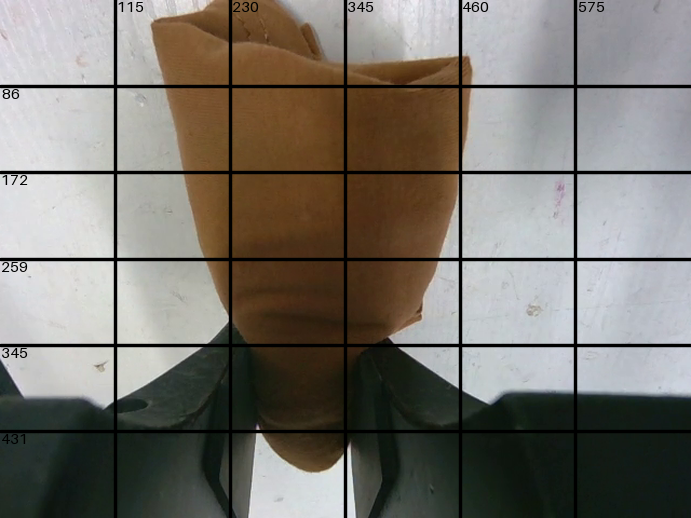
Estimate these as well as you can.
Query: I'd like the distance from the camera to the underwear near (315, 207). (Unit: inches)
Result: About 3.3 inches from the camera.
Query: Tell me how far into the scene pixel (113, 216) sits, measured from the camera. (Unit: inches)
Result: Somewhere near 5.3 inches.
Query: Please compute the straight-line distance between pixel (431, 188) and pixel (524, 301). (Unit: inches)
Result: It comes to 3.5 inches.
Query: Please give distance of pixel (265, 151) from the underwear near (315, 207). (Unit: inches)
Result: About 0.5 inches apart.
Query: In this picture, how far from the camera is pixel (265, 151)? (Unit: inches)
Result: Somewhere near 3.2 inches.
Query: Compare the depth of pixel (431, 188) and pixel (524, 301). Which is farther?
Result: Pixel (524, 301) is farther.
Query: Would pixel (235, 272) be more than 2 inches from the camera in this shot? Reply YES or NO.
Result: YES
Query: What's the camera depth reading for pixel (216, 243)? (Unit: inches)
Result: It's 3.7 inches away.
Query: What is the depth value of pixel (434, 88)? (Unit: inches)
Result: 3.0 inches or so.
